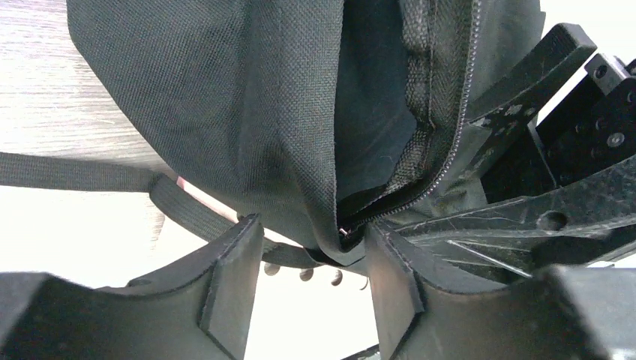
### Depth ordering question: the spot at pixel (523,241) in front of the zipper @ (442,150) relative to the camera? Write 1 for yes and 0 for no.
0

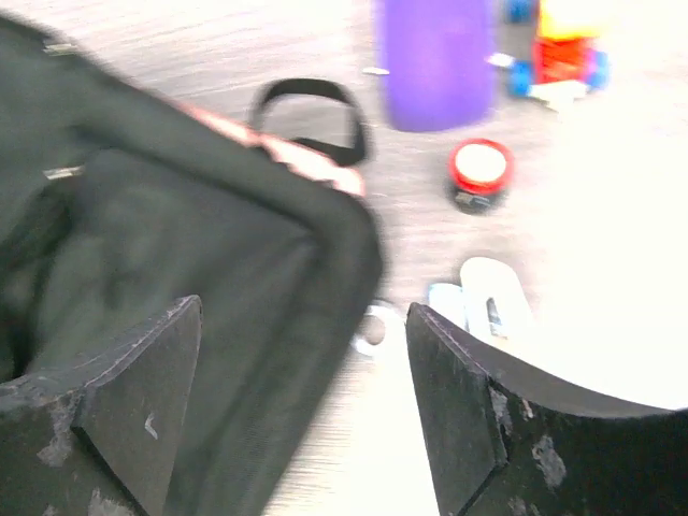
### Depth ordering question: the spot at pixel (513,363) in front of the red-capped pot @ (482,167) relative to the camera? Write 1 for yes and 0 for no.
1

